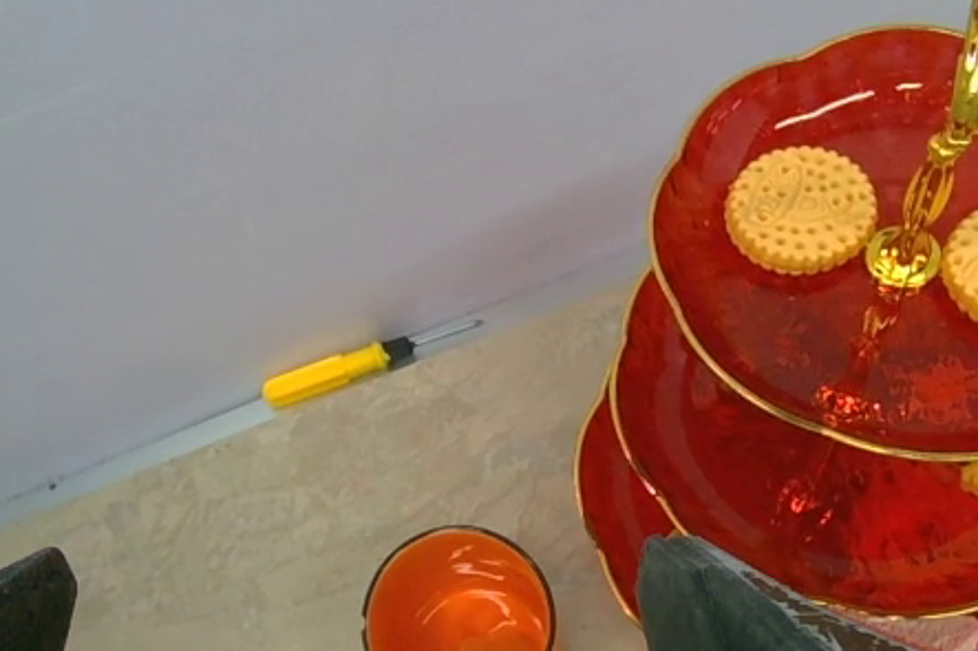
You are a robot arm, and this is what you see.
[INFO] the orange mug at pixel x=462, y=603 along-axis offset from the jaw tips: 17.3 cm
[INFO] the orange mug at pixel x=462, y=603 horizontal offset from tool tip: Right: 3.0 cm
